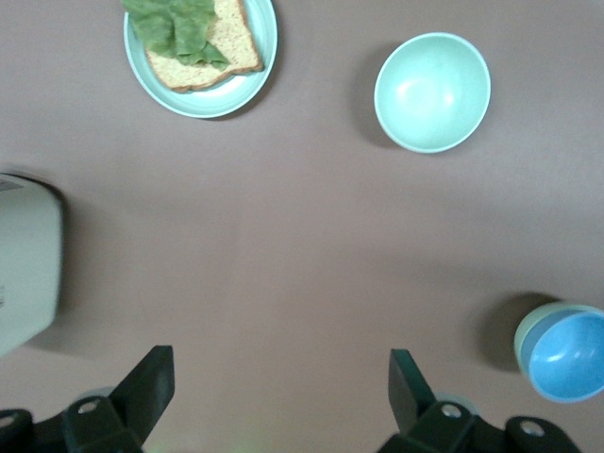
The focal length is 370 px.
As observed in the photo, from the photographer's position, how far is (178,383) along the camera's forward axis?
0.618 metres

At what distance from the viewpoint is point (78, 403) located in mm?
105

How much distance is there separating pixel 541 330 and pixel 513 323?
8.0 centimetres

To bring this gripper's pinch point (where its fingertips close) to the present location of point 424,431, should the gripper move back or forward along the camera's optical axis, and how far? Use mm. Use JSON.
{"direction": "back", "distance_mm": 69}

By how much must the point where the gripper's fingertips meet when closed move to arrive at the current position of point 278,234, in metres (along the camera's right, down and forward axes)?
(-0.028, -0.056, 0.379)

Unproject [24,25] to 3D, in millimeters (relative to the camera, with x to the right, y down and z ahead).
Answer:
(-386, -281, 500)

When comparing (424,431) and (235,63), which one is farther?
(235,63)

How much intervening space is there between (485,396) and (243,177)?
0.512 metres

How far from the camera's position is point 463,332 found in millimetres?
558

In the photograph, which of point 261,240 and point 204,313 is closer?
point 261,240

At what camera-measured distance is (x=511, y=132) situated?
486mm

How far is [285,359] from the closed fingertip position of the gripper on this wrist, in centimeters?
45.2

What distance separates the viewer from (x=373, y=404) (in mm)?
599

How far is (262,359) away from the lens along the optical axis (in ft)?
1.951

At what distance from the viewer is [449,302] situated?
0.548 metres

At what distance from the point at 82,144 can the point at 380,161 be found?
0.435m

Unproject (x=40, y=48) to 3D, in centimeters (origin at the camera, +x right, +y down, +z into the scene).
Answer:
(-36.9, -25.4, 50.6)

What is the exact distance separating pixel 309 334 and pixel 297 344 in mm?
26

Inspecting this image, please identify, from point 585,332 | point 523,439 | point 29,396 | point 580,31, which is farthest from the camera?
point 29,396

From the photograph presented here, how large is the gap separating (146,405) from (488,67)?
0.528 m

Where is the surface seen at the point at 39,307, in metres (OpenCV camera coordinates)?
(-0.396, 0.114, 0.540)

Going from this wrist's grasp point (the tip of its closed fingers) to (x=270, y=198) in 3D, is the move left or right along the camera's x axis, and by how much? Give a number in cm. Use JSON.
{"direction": "left", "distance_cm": 4.0}

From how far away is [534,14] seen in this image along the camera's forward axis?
1.483 feet

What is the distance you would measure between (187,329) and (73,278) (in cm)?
20.2

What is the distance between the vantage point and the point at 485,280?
53.6 cm

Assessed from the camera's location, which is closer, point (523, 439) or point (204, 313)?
point (523, 439)

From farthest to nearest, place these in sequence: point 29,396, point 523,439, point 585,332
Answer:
point 29,396, point 585,332, point 523,439
